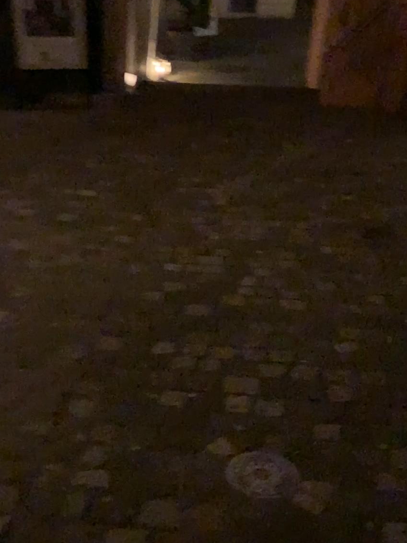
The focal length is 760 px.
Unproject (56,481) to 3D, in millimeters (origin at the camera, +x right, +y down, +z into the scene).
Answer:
(-371, 532, 1928)

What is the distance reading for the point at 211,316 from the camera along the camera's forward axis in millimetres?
2897

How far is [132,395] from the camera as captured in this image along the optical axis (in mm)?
2344

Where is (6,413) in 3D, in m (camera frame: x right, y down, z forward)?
(-0.57, 0.41, 2.18)

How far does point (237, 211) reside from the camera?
3981 millimetres

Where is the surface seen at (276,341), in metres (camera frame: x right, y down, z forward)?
(0.26, 0.25, 2.72)

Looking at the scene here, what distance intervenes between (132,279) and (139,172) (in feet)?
4.37

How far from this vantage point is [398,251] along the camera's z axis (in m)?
3.56

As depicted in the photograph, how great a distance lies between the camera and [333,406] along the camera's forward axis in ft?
7.68

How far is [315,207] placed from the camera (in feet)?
13.5

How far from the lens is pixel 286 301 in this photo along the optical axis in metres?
3.04

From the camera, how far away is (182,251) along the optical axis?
3499mm

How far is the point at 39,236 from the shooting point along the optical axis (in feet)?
11.3
